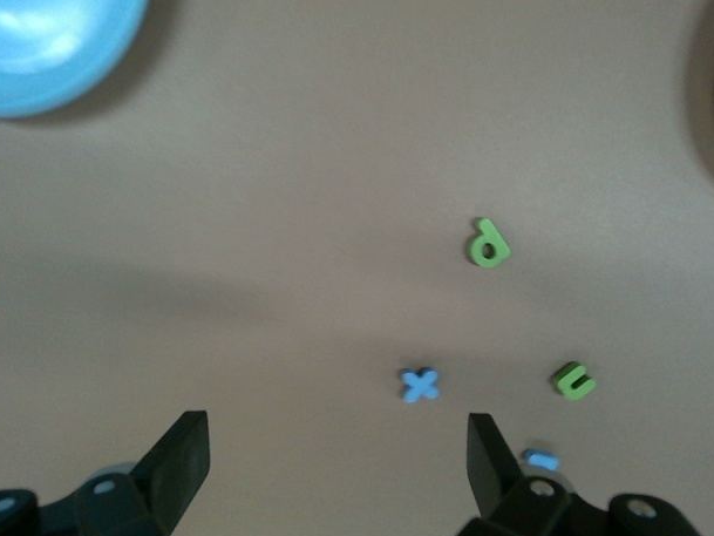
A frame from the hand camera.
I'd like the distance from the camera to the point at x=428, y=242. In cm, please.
Approximately 31.9cm.

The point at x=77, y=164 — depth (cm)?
It's roughly 29.8cm from the lens.

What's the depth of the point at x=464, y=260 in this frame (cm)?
The point at x=464, y=260 sits about 32.3cm away.

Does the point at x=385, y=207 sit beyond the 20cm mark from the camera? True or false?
true

